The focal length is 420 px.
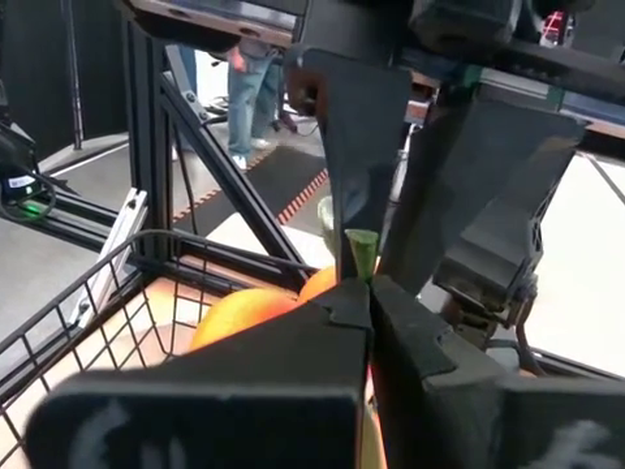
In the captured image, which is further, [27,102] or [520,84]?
[27,102]

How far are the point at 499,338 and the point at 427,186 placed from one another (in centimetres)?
36.3

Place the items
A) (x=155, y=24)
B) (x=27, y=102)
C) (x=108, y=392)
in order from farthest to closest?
1. (x=27, y=102)
2. (x=155, y=24)
3. (x=108, y=392)

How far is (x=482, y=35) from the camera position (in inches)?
4.05

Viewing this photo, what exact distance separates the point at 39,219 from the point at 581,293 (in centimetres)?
213.6

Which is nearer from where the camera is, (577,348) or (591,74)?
(591,74)

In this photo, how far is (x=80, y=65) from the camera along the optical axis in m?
2.340

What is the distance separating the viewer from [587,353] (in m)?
0.511

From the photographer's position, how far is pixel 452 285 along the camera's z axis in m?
0.394

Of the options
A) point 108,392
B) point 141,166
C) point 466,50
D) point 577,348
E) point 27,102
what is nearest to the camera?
point 108,392

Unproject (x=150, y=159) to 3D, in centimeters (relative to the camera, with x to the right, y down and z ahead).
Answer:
(-16.8, -7.8, 43.5)

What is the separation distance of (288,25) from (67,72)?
8.751ft

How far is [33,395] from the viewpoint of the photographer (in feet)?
1.147

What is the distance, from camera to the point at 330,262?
58.2 cm

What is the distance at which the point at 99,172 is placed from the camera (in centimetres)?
254.4

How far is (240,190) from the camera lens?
1.366 ft

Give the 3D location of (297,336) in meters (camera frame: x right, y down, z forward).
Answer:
(-0.002, 0.016, 0.067)

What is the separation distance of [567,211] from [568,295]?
110.6 cm

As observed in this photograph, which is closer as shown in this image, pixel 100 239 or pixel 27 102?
pixel 100 239

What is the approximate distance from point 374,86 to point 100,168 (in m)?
2.851

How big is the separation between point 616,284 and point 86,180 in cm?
289.7

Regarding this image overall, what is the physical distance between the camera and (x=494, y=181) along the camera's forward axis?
0.118 metres

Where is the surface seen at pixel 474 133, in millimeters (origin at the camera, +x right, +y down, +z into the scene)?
(44, -27, 113)
